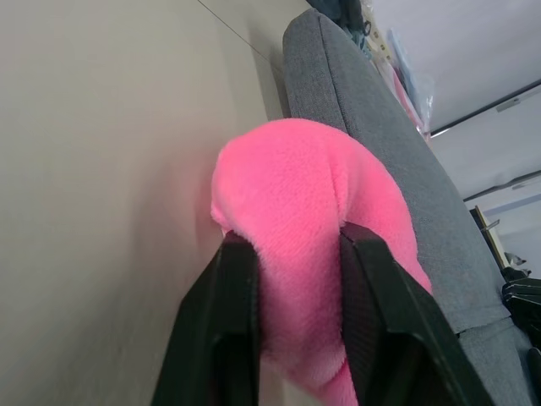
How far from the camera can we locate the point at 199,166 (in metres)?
0.13

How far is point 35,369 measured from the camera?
68mm

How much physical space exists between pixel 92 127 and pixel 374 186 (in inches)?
3.50

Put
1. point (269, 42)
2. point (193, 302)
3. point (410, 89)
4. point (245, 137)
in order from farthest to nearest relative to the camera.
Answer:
point (410, 89) > point (269, 42) > point (245, 137) > point (193, 302)

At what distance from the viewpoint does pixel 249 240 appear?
76 mm

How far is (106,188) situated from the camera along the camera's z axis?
0.10 m

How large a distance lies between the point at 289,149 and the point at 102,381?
70 millimetres

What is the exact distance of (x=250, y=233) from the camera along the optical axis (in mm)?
77

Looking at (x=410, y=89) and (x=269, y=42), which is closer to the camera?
(x=269, y=42)

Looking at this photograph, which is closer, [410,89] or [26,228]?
[26,228]

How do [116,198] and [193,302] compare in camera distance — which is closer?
[193,302]

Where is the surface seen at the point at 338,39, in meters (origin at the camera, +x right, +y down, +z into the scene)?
(0.041, -0.096, 0.191)

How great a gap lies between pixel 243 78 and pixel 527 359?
267mm

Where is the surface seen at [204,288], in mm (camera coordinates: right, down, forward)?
(-12, 16, 64)

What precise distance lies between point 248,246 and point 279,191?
1.7cm

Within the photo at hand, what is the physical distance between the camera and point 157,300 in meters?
0.09

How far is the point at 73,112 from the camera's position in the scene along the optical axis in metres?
0.10

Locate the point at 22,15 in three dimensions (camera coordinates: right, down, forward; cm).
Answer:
(-7.4, -5.7, 10.0)

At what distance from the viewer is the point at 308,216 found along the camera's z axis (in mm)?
79

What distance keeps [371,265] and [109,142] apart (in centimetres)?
8.5

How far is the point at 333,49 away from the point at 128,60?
112 mm

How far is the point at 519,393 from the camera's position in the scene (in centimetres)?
18.0

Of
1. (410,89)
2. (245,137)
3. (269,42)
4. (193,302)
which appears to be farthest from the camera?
(410,89)
